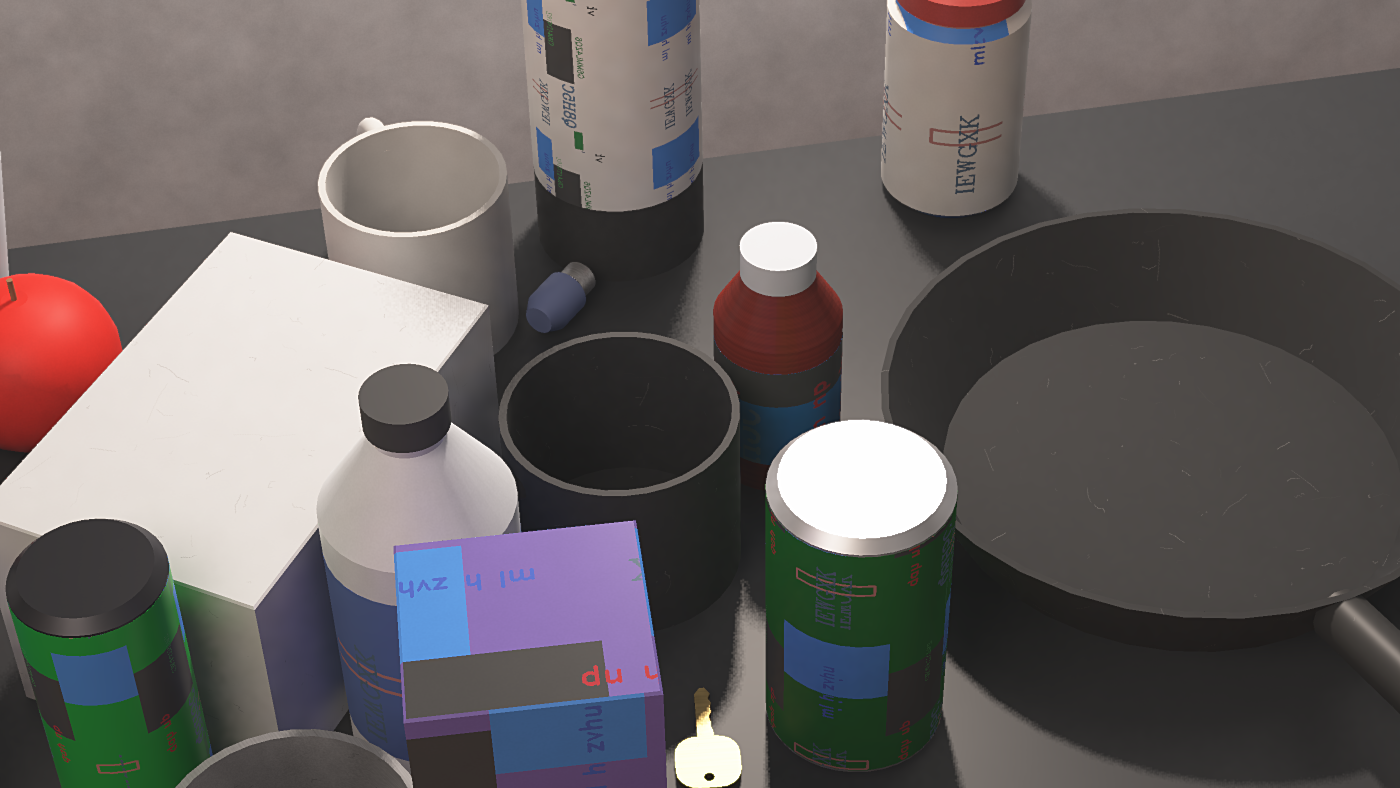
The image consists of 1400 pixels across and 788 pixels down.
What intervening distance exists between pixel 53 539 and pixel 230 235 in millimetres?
207

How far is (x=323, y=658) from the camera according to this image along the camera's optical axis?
93.5cm

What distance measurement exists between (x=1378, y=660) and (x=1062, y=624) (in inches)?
5.05

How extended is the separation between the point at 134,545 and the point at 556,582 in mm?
177

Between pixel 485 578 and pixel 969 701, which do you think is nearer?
pixel 485 578

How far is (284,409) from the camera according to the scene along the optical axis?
946 millimetres

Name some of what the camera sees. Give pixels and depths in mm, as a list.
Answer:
- plug (560, 298): 1115 mm
- can (857, 593): 873 mm

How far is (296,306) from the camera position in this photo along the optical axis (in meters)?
0.989

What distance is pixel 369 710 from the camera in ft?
3.026

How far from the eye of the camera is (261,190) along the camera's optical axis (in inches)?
63.05

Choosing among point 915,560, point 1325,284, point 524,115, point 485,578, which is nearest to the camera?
point 485,578

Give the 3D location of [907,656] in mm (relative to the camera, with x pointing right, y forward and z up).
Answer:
(73, 901, -92)

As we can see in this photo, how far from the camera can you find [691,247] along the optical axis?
1161 mm

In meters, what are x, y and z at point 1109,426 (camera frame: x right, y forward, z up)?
(0.171, 1.070, -0.014)

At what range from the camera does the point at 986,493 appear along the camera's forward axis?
104.2cm

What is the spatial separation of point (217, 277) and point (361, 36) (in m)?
0.563

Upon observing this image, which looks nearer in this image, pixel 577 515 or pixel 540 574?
pixel 540 574

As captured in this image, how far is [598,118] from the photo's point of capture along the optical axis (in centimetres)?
109.1
